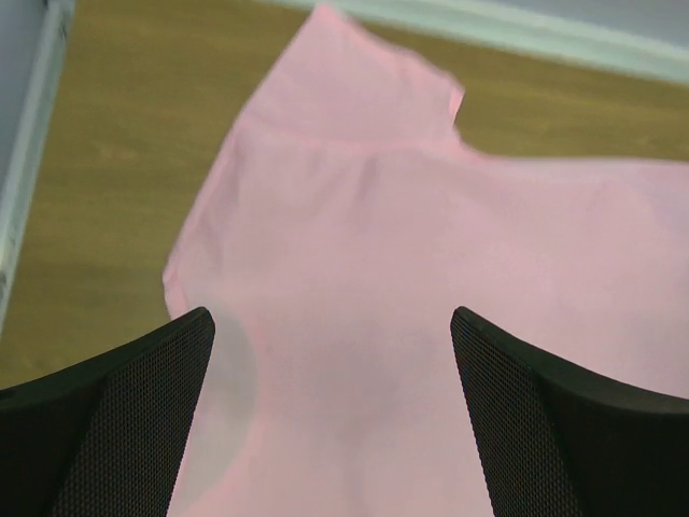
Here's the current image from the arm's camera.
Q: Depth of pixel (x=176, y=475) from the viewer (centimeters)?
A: 11.8cm.
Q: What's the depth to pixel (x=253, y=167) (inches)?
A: 13.1in.
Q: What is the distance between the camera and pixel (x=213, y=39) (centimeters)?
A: 34.3cm.
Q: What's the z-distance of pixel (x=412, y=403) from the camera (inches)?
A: 12.9in.
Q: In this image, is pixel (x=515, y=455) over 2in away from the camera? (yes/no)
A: Yes.
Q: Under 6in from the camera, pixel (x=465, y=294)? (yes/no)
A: No.
